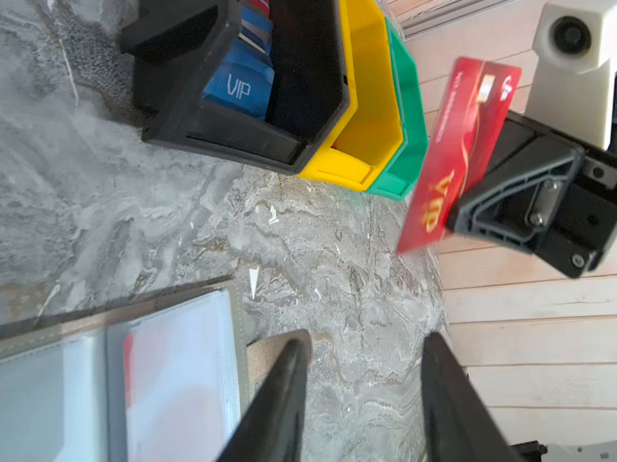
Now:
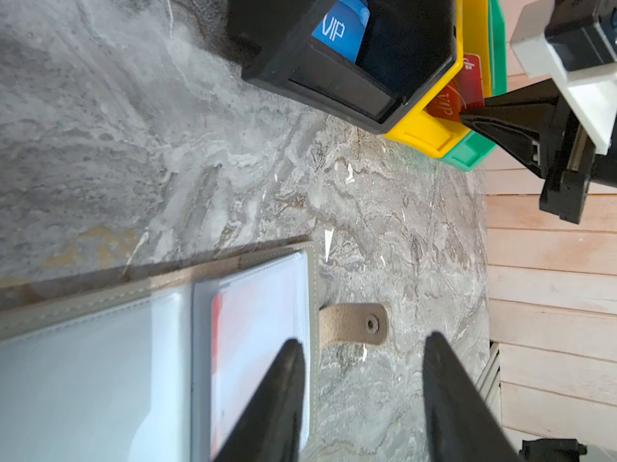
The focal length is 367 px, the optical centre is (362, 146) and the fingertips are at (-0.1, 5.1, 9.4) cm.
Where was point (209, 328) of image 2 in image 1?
[122, 366]
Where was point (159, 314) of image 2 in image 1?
[70, 356]
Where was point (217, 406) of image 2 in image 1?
[133, 438]
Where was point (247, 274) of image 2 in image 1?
[160, 313]
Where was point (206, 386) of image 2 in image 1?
[121, 420]
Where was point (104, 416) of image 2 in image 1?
[15, 452]
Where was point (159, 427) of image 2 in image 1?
[75, 459]
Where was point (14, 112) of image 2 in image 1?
out of view
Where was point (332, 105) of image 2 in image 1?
[237, 154]
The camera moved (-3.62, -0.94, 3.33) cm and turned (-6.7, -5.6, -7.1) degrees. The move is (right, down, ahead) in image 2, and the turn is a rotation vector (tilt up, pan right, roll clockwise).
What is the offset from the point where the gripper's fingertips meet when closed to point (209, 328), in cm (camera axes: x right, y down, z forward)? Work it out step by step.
In image 1: (122, 366)
Lens distortion: small
Without the rotation = (122, 366) rotated by (6.7, 5.6, 7.1) degrees = (162, 276)
Shift in y = 276 − 328 = -52 px
Pixels from centre = 276 − 146 = 130 px
Depth = (focal length × move down − pixels from centre × move ahead) ÷ shift = (367 × (-0.94) − 130 × 3.33) ÷ (-52) = (-344.98 − 432.9) ÷ (-52) = -777.88 ÷ (-52) = 15.0 cm
Right of the camera ≈ -6.3 cm
Down from the camera ≈ 7.0 cm
Offset = (right, down, depth) − fingertips = (-6.3, 7.0, 15.0) − (-0.1, 5.1, 9.4) = (-6.2, 1.9, 5.6) cm
Between the fingers? no
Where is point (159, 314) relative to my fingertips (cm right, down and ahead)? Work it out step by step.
In image 1: (70, 356)
Lens distortion: small
Without the rotation = (70, 356) rotated by (6.7, 5.6, 7.1) degrees = (119, 260)
Shift in y = 260 − 314 = -54 px
Pixels from centre = 260 − 146 = 114 px
Depth = (focal length × move down − pixels from centre × move ahead) ÷ shift = (367 × (-0.94) − 114 × 3.33) ÷ (-54) = (-344.98 − 379.62) ÷ (-54) = -724.6 ÷ (-54) = 13.4 cm
Right of the camera ≈ -7.4 cm
Down from the camera ≈ 5.7 cm
Offset = (right, down, depth) − fingertips = (-7.4, 5.7, 13.4) − (-0.1, 5.1, 9.4) = (-7.3, 0.6, 4.0) cm
Between the fingers? no
